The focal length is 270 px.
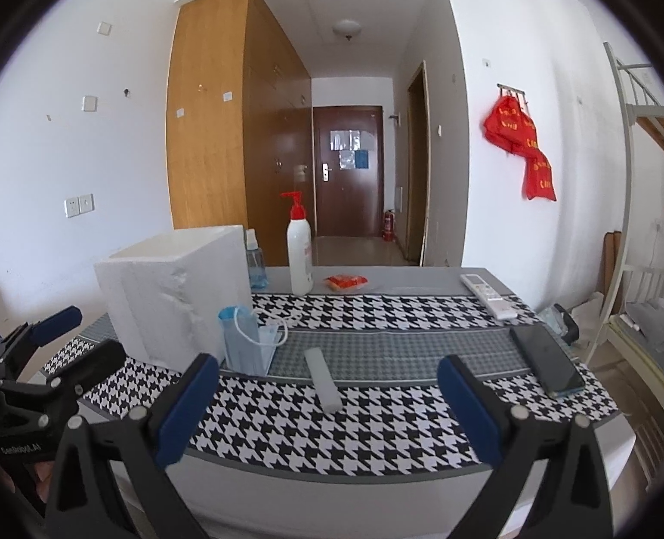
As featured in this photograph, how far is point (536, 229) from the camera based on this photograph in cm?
125.5

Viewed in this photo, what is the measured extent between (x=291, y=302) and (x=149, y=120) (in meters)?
1.601

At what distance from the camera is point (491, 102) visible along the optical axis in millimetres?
1040

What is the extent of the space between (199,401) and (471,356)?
35.0 centimetres

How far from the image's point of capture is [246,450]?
7.83 inches

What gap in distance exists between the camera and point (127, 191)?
110.5 centimetres

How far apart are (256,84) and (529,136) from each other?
1709 mm

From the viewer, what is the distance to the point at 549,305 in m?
1.409

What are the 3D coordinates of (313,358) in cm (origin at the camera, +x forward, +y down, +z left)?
(32.4, 11.4, 2.3)

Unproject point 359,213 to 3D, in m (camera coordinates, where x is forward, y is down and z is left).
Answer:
(3.935, -0.850, -0.424)

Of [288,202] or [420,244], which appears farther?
[420,244]

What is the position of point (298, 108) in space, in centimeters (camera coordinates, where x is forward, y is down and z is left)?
(266.8, -190.2, 37.9)

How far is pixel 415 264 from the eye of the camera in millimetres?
2874

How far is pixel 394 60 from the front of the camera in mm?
2505

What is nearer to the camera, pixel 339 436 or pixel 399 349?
pixel 339 436

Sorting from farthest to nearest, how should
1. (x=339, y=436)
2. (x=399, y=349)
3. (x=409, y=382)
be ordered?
(x=399, y=349)
(x=409, y=382)
(x=339, y=436)

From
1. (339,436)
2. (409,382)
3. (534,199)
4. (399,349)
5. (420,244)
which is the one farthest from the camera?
(420,244)

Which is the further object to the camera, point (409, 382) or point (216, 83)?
point (216, 83)

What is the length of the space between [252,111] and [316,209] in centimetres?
254.3

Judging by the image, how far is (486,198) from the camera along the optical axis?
1242 millimetres

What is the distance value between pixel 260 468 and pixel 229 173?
5.164 feet

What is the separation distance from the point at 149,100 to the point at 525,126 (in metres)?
2.179

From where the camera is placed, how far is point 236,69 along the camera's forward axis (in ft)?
3.895
